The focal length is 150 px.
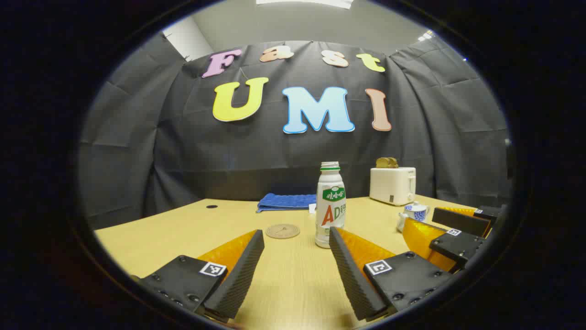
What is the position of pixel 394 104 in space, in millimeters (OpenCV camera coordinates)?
(484, -337, 511)

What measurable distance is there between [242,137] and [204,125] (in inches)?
7.71

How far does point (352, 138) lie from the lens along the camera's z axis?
1.738 feet

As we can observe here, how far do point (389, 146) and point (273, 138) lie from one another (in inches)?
19.31

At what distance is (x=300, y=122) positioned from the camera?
51.7cm

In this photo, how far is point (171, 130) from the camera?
0.503 metres

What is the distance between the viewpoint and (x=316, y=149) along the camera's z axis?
1.697 feet

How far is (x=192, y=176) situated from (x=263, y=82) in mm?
555

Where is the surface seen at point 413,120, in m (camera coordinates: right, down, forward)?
(0.563, -0.245, 0.481)

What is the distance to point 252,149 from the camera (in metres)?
0.528

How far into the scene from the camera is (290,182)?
54.3cm

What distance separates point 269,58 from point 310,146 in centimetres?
55.3

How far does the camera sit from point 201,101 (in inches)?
20.44

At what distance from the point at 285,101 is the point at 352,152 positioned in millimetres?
351

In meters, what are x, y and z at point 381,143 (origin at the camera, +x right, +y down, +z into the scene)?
(0.374, -0.112, 0.535)

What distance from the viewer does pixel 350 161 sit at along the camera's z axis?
1.728ft

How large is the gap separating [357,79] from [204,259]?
31.40 inches

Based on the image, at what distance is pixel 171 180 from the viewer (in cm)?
50.7
